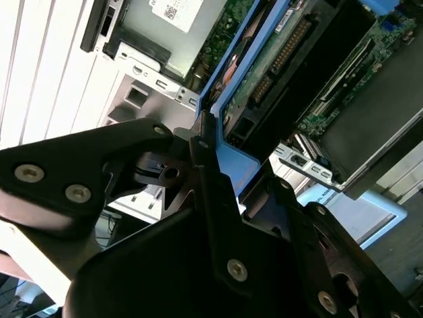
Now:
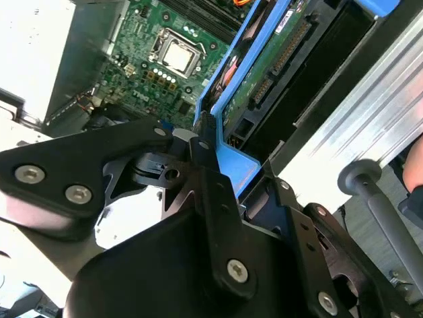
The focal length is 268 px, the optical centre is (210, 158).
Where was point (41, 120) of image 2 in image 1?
[183, 75]
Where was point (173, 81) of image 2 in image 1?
hidden
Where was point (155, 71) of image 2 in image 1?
hidden
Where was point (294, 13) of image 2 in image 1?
moved
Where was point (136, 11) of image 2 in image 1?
out of view
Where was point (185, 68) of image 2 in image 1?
hidden
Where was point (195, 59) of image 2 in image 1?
hidden
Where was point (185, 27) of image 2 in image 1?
out of view
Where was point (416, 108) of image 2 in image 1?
out of view
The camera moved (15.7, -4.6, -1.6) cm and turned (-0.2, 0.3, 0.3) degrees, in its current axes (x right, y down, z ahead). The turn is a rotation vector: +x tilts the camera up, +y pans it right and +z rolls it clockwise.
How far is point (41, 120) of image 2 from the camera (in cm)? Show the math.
Same point in image 1: (183, 75)
Lens distortion: small
Corrected for the turn = (183, 75) rotated by (0.2, -0.3, -0.3) degrees = (181, 74)
Parallax in x = 181 - 41 = 140 px
Pixels from centre = 181 - 210 = -29 px
Depth = (focal length · move right - pixels from centre · move ahead) / parallax = (268 · 15.7 - (-29) · (-1.6)) / 140 = (4207.6 - 46.4) / 140 = 4161.2 / 140 = 29.7 cm
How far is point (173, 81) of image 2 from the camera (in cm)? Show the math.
Same point in image 1: hidden, so can't triangulate
Depth ≈ 40.0 cm
